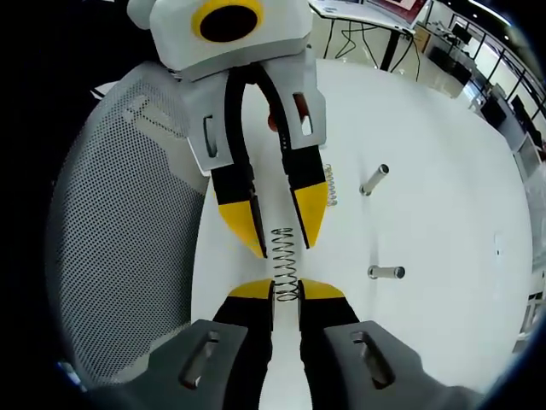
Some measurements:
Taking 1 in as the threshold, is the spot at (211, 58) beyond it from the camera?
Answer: Yes.
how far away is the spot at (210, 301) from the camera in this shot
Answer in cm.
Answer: 17.7 cm.
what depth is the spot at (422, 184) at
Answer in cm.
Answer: 21.4 cm.
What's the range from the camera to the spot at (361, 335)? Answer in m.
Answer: 0.048 m.
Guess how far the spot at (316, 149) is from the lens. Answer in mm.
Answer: 102 mm.
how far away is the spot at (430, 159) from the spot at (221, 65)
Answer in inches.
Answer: 13.2 in.
